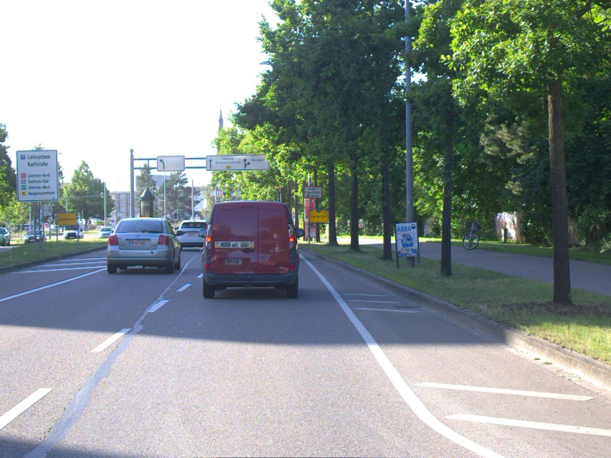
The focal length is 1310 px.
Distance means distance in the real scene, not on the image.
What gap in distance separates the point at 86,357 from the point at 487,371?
4241mm

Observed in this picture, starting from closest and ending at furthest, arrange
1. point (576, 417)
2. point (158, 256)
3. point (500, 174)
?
point (576, 417) → point (158, 256) → point (500, 174)

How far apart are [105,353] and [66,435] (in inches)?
210

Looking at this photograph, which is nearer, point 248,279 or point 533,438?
point 533,438

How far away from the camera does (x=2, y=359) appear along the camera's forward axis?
13702mm

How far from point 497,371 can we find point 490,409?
2.57 metres

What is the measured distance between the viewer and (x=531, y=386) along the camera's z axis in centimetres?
1182

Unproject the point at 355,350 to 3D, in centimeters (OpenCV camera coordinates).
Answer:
(57, 138, 1493)

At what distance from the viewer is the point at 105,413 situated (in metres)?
10.0

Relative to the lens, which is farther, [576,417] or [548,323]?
[548,323]

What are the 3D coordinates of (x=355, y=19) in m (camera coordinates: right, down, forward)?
(1.41, -5.86, 36.79)

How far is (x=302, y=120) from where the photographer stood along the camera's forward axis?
196ft

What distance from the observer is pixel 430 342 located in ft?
52.1

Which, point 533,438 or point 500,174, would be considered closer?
point 533,438

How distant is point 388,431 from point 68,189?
4299 centimetres

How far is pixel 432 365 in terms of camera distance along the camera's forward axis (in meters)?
13.4

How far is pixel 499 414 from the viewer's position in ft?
33.4

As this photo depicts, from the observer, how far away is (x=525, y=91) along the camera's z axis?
60.0ft

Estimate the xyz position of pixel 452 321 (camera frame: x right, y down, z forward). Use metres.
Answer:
(2.14, 1.34, 19.08)

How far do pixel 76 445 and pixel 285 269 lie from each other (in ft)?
46.6

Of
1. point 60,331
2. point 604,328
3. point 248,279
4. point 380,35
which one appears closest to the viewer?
point 604,328

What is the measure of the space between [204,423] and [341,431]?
1.06 m

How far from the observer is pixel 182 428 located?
934 centimetres
